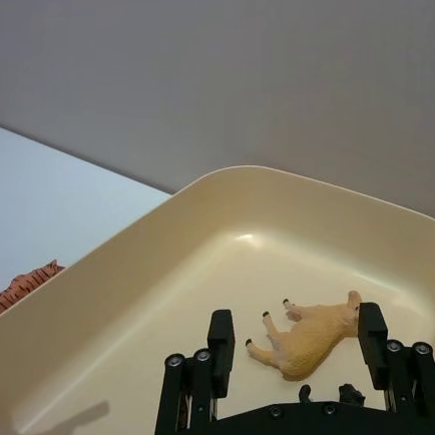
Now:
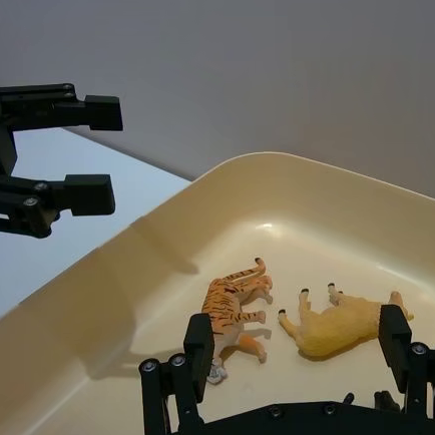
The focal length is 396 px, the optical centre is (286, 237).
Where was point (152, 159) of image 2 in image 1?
[136, 174]
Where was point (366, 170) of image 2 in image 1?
[340, 182]
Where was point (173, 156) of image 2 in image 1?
[156, 171]
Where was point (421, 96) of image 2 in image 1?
[386, 113]
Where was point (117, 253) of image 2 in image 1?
[102, 263]
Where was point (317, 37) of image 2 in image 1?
[290, 59]
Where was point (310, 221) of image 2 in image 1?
[288, 231]
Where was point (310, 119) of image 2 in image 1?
[286, 135]
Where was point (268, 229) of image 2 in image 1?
[248, 239]
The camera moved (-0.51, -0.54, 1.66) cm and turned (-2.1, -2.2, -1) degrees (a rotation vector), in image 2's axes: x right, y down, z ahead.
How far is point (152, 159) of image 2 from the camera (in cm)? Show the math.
Same point in image 1: (136, 174)
Lens distortion: small
Corrected for the turn = (136, 174) rotated by (2.1, 2.2, 1) degrees = (153, 158)
Shift in x = 153 - 152 = 1 px, too small to triangulate
Depth by eye ≈ 50.9 cm
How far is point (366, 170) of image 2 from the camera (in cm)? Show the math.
Same point in image 1: (340, 182)
Lens distortion: small
Corrected for the turn = (340, 182) rotated by (2.1, 2.2, 1) degrees = (357, 168)
Shift in x = 357 - 366 = -9 px, too small to triangulate
Depth by eye ≈ 32.9 cm
